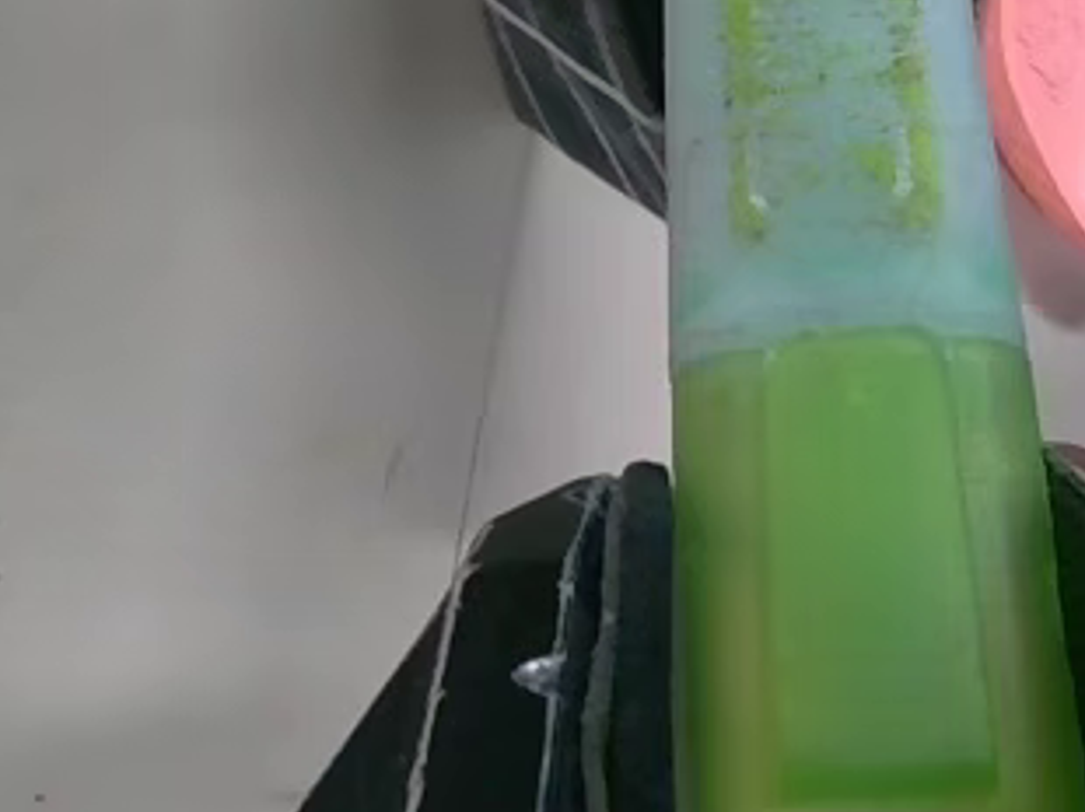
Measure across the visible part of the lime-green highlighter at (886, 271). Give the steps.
Real size ≈ 2.3 cm
Endpoints: (675, 287), (1010, 262)
Size in the image = √((1010 − 675)² + (287 − 262)²) = 336 px
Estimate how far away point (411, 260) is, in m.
0.236
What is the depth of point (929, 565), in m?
0.081
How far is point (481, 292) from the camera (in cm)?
24.9
